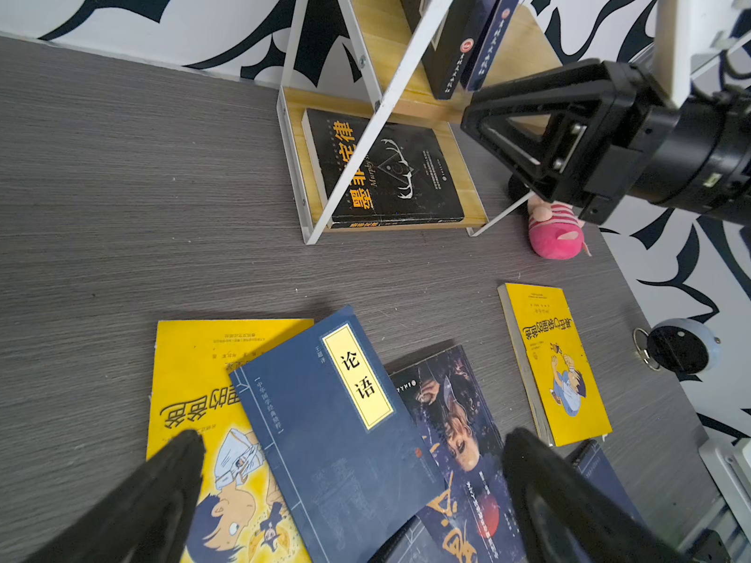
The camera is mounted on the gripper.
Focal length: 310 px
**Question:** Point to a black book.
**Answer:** (381, 170)

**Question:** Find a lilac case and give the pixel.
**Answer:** Lilac case not found.

